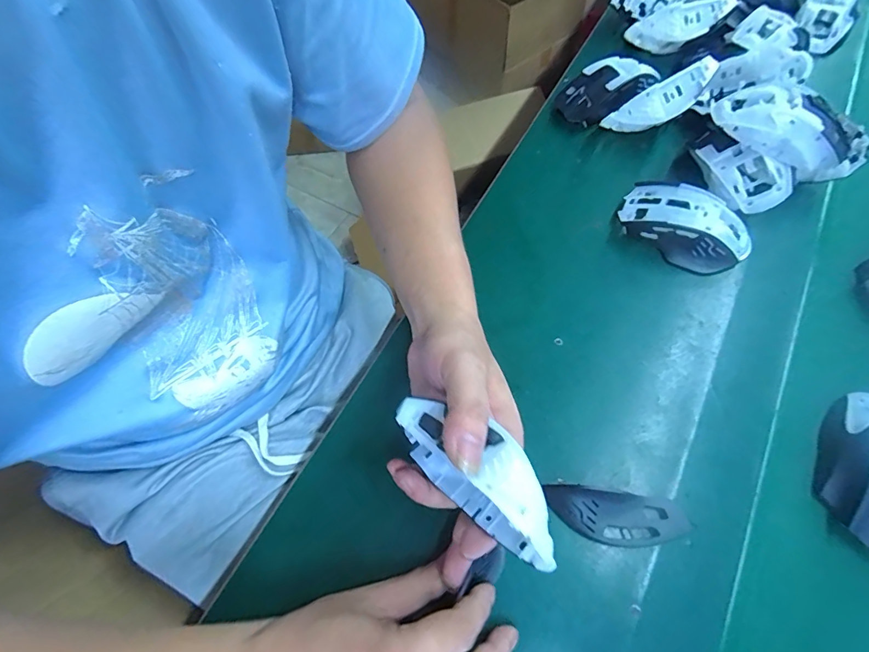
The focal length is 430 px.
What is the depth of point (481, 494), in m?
0.221
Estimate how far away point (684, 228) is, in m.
0.372
